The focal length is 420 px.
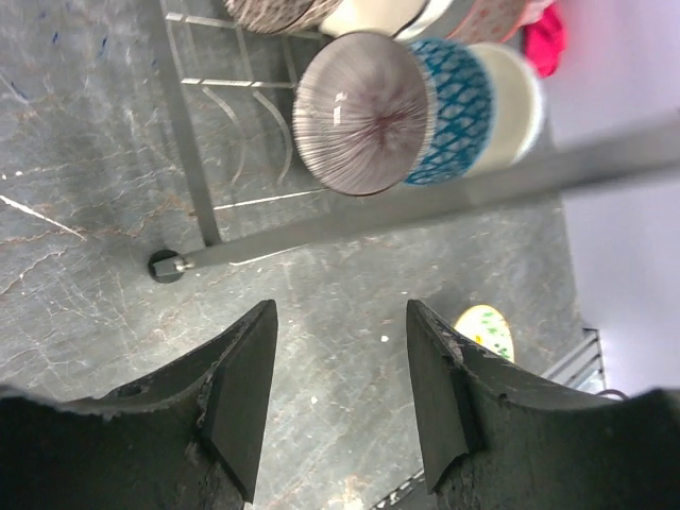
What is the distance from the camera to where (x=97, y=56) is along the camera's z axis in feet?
0.888

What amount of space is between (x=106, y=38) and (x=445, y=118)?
244mm

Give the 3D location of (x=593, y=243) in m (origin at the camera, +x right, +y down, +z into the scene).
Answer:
(0.435, -0.018, 0.724)

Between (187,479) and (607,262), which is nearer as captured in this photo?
(187,479)

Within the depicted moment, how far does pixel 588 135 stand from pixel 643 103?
0.282 ft

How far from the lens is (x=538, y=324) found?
2.040ft

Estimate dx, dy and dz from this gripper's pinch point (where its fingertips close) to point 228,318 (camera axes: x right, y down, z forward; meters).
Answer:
(-0.087, 0.030, 0.167)

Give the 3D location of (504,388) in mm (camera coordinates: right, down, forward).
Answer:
(28, 24, 73)

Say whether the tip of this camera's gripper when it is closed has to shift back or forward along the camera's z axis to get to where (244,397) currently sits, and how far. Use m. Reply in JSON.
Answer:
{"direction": "back", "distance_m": 0.051}

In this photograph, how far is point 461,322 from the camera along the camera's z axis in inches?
17.21

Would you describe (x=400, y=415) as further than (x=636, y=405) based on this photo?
Yes

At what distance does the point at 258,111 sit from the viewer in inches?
13.56

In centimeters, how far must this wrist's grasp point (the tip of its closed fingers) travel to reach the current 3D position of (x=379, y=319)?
27.2

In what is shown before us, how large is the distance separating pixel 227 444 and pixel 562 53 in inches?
32.61

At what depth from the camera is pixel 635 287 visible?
69.1cm

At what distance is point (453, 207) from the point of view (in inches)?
4.31

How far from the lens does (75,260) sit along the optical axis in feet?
0.838

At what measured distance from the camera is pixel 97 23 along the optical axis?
27.2 cm

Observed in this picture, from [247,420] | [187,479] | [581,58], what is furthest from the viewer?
[581,58]

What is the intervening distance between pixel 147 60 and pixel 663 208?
2.401ft

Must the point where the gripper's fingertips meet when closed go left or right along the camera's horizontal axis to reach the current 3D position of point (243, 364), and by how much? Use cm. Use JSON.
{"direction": "left", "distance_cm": 2.2}

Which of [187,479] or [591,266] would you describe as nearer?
[187,479]

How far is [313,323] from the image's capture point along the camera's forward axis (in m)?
0.365

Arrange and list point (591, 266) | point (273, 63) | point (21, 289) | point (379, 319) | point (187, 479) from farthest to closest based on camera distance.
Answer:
point (591, 266) > point (379, 319) > point (273, 63) > point (21, 289) > point (187, 479)

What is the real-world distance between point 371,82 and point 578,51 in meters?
0.572

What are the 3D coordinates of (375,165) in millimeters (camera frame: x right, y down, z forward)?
(22, -67, 313)

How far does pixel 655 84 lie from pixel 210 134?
0.669m
